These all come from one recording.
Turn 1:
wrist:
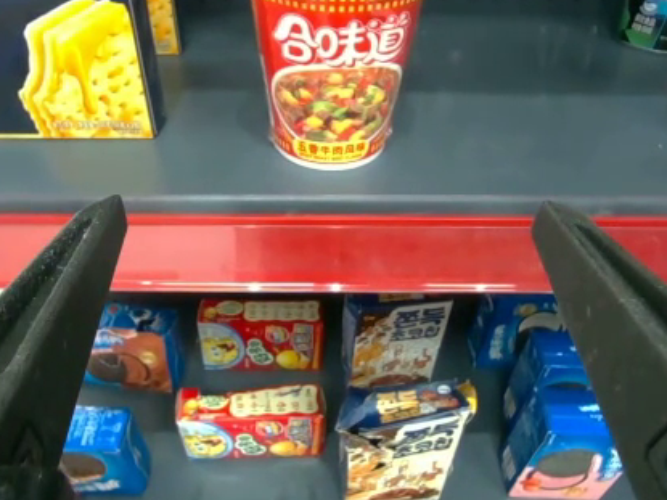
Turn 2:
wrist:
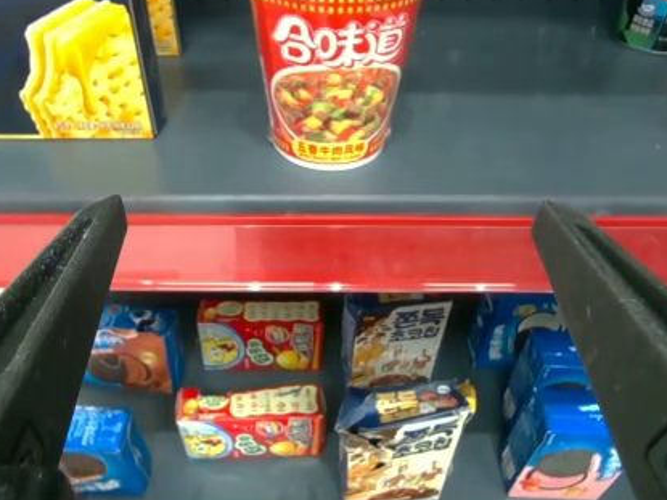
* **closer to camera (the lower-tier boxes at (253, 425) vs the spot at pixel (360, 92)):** spot at pixel (360, 92)
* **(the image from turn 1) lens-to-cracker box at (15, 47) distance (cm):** 26.0
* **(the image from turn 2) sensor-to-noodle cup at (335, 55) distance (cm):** 24.4
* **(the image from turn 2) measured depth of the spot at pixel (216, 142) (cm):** 30.4
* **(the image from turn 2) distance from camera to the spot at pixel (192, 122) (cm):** 31.9
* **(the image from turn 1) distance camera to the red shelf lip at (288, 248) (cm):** 26.7
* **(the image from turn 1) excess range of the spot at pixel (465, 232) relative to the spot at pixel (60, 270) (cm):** 17.7
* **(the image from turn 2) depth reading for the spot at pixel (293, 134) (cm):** 28.0
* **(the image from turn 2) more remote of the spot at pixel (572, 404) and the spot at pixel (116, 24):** spot at pixel (572, 404)
